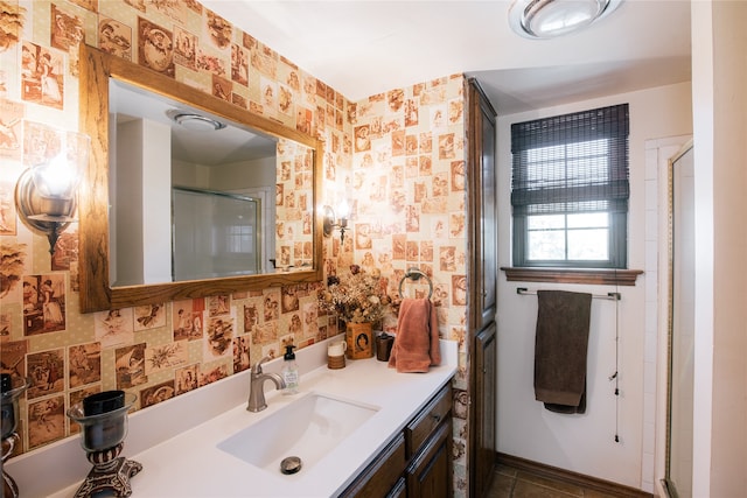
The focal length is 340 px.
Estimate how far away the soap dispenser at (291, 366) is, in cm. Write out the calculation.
Endpoints: (286, 345), (293, 394)
Physical span ≈ 20.5 cm
Span in pixels = √((293 - 286)² + (394 - 345)²) = 49 px
Distance from the camera = focal length × physical span / span in pixels = 340 × 20.5 / 49 = 142.2 cm
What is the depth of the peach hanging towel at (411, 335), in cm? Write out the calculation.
Endpoints: (414, 298), (414, 373)
Physical span ≈ 37.3 cm
Span in pixels = 373 - 298 = 75 px
Distance from the camera = focal length × physical span / span in pixels = 340 × 37.3 / 75 = 169.1 cm
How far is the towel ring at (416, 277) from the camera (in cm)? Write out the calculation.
Endpoints: (398, 286), (433, 286)
Physical span ≈ 19.1 cm
Span in pixels = 433 - 398 = 35 px
Distance from the camera = focal length × physical span / span in pixels = 340 × 19.1 / 35 = 185.5 cm
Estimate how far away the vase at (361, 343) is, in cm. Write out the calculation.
Endpoints: (359, 322), (359, 359)
Physical span ≈ 20.0 cm
Span in pixels = 359 - 322 = 37 px
Distance from the camera = focal length × physical span / span in pixels = 340 × 20.0 / 37 = 183.8 cm
